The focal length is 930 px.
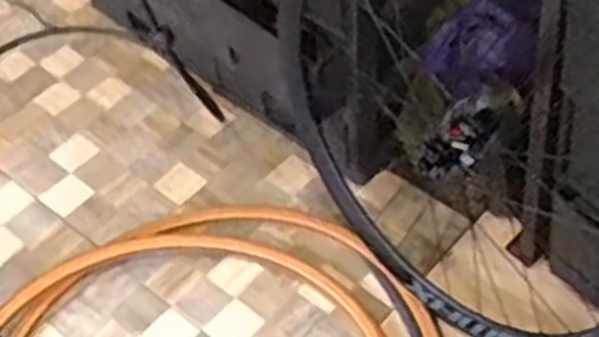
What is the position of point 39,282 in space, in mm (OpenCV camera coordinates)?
(-381, 169, 1423)

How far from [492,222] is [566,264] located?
0.18 metres

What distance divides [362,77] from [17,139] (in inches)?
25.76

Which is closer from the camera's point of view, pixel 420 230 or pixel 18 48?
pixel 420 230

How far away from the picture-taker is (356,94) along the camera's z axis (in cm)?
135.3

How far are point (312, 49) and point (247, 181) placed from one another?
1.068 feet

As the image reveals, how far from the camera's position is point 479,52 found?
1247 mm

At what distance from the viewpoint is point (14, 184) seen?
5.197 feet

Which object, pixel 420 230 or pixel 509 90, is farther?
pixel 420 230

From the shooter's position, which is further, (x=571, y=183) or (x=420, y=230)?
(x=420, y=230)

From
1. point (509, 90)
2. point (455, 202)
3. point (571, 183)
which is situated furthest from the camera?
point (455, 202)

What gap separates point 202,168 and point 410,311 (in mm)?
464

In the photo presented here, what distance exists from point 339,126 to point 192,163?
31.1cm

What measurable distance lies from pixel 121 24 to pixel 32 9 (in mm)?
189

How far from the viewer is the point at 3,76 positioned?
1.76 metres

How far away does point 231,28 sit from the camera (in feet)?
4.60

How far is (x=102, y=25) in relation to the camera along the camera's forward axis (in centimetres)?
185.6

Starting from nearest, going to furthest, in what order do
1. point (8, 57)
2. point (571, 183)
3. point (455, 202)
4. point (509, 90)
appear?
point (571, 183), point (509, 90), point (455, 202), point (8, 57)

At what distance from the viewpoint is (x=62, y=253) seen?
1.48m

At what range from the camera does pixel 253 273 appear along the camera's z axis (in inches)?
55.29

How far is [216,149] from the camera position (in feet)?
5.25

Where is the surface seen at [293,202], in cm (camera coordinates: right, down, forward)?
(-0.8, 5.5, 150.0)

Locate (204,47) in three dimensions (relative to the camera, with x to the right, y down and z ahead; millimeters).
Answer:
(-148, -191, 1499)
